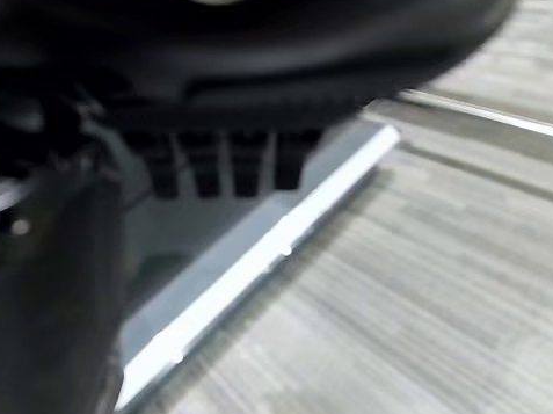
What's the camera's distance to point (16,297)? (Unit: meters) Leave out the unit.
0.068

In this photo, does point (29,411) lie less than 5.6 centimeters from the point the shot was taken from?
no

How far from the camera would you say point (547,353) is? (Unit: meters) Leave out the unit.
0.529

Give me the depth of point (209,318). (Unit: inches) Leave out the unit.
19.8

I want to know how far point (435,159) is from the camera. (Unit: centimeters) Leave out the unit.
79.3

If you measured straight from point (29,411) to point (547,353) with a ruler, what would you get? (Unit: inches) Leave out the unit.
25.3

